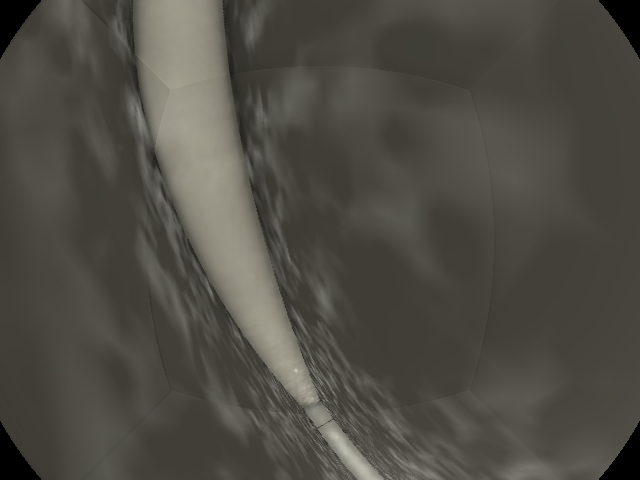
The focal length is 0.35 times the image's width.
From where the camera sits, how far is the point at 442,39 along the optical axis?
0.031m

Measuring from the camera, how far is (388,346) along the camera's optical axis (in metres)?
0.113

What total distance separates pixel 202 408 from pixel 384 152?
128mm

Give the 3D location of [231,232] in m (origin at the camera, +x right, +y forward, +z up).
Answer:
(-0.119, 0.283, 0.010)

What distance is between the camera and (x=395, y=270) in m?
0.085

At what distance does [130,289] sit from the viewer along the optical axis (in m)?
0.064

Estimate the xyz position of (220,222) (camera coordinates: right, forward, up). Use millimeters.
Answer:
(-129, 267, 23)

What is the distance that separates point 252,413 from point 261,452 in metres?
0.048

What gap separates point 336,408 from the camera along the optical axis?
1.640 feet

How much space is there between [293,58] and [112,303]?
0.127 meters

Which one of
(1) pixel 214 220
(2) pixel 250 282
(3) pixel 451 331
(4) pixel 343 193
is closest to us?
(3) pixel 451 331

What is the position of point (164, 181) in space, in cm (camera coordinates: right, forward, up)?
(-17.6, 20.1, 6.6)

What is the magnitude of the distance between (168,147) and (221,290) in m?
0.223

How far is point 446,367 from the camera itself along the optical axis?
74 millimetres

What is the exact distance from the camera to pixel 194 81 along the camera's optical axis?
0.165m

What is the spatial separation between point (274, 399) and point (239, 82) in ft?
1.371

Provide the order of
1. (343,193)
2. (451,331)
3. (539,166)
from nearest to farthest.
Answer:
(539,166) < (451,331) < (343,193)

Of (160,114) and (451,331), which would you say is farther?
(160,114)

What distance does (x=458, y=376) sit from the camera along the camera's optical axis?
0.068m

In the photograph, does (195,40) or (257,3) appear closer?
(257,3)

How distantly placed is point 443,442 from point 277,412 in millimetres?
224

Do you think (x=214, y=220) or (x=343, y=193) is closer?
(x=343, y=193)

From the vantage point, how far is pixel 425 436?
0.108 m
